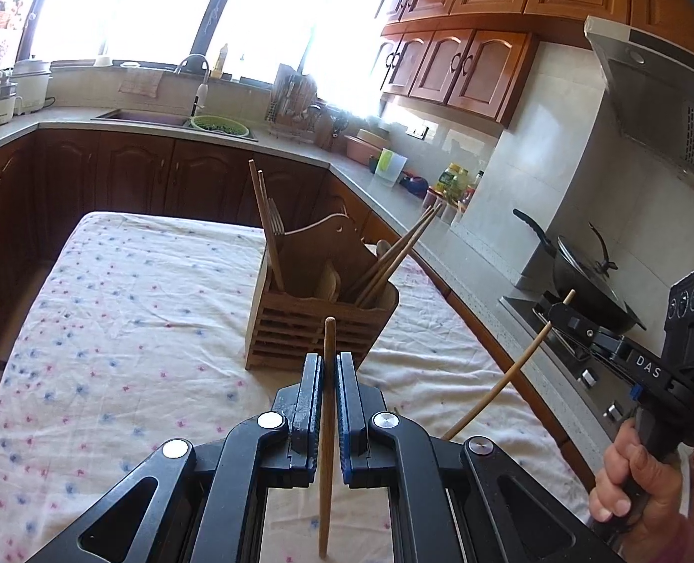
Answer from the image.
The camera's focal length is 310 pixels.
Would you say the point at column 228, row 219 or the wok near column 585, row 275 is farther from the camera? The point at column 228, row 219.
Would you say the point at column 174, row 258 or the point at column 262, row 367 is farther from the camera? The point at column 174, row 258.
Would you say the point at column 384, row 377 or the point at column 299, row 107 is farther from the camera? The point at column 299, row 107.
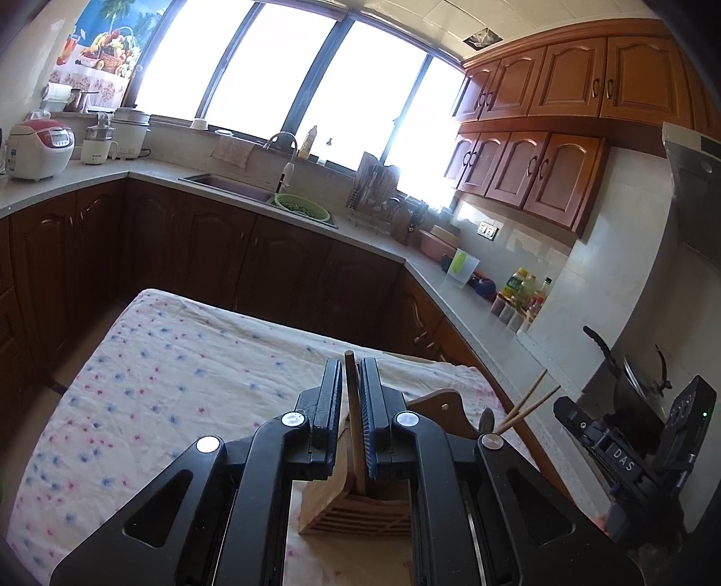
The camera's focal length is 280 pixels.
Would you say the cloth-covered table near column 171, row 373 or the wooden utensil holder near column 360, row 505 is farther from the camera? The cloth-covered table.
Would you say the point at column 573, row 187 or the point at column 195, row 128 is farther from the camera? The point at column 195, row 128.
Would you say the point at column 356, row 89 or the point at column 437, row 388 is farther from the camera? The point at column 356, row 89.
